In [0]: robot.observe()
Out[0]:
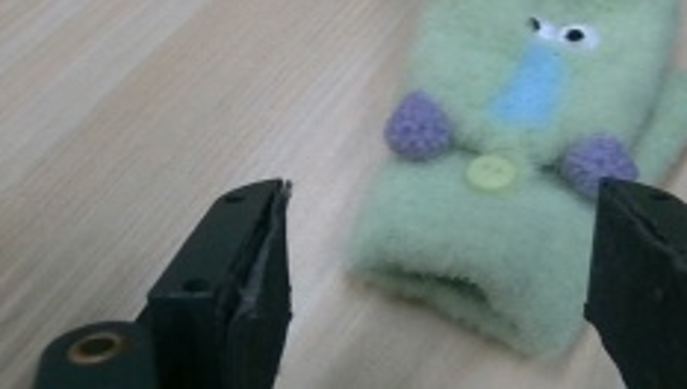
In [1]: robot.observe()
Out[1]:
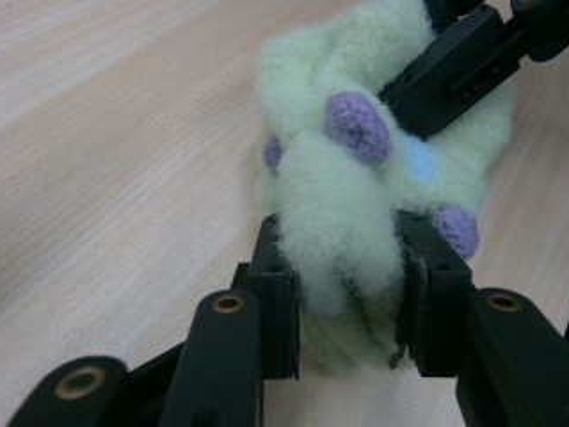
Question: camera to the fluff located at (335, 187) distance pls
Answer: roughly 0.07 metres

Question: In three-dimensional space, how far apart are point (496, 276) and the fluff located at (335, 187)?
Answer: roughly 0.10 metres

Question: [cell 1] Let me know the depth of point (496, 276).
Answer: roughly 0.13 metres

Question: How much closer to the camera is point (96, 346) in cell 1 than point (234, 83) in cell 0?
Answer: 0.07 metres

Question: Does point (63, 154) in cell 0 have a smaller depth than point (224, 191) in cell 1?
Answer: no

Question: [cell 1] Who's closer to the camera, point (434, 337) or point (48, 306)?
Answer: point (434, 337)

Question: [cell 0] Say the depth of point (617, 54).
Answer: roughly 0.16 metres

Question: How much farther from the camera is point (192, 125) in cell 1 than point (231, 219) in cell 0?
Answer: 0.05 metres

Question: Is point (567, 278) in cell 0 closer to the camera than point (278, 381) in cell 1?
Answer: no

